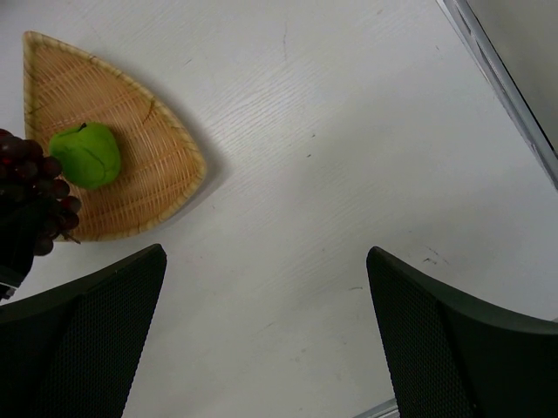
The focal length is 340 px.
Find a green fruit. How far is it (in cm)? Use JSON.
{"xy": [85, 150], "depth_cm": 34.3}
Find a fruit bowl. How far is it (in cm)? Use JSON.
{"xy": [72, 87], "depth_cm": 37.4}
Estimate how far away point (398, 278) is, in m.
0.109
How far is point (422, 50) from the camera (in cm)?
34.4
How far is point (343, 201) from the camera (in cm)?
38.0
